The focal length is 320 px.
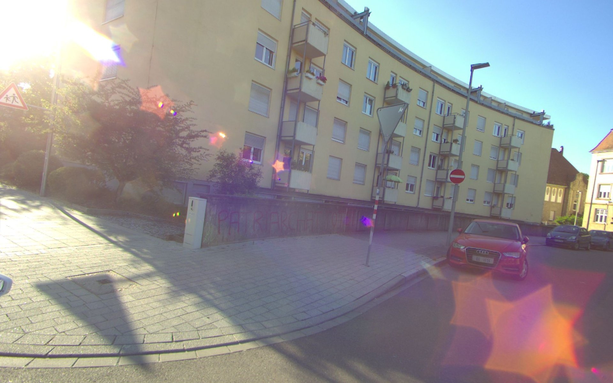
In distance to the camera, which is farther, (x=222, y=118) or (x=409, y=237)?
(x=222, y=118)

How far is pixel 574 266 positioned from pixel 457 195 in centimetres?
2486

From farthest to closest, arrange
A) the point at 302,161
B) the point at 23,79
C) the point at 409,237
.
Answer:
1. the point at 23,79
2. the point at 302,161
3. the point at 409,237

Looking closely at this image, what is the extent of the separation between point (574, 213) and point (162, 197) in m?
76.0

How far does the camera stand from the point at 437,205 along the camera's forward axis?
32910 mm

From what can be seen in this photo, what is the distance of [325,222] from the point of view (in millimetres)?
10409

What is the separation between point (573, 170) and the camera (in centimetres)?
6582

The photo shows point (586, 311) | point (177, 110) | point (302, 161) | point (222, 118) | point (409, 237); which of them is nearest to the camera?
point (586, 311)

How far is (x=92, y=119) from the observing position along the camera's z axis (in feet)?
32.2

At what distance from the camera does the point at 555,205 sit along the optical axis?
6282 centimetres

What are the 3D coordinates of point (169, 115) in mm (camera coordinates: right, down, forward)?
(-5224, -3074, 11888)

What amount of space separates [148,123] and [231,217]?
5.89m

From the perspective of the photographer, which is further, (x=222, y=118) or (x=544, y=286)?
(x=222, y=118)

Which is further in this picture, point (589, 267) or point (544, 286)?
point (589, 267)

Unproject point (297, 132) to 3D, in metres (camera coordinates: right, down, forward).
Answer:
(-0.62, -3.85, 18.57)

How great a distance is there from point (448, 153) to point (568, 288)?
26636 millimetres

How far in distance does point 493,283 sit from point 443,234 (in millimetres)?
10775

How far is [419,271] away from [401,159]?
21242mm

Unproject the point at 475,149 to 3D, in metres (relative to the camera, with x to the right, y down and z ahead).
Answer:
(19.67, -5.65, 36.94)

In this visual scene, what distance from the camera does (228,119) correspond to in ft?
53.8

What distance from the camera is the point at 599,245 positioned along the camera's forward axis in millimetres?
24040

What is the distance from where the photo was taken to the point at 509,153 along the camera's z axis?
39.5 metres

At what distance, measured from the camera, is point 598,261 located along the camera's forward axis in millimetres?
15329
